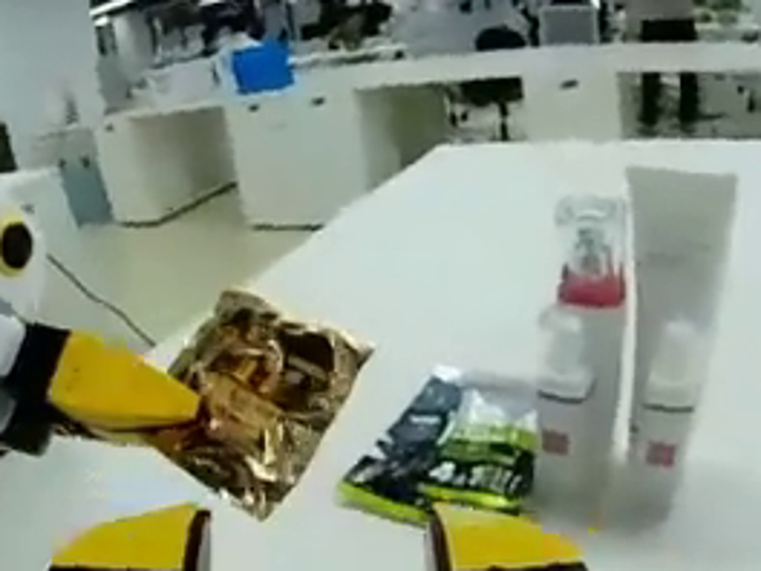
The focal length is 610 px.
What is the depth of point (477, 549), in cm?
8.8
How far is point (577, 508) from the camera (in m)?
0.303
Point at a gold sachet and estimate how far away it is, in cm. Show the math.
Position in the image: (269, 373)
Endpoints: (201, 480), (295, 321)
Span in pixels = √((295 − 201)² + (480 − 321)²) = 185 px
Real span ≈ 5.8 cm
Distance from the camera = focal length × real span / span in pixels = 610 × 5.8 / 185 = 19.1 cm
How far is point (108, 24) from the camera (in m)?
5.161
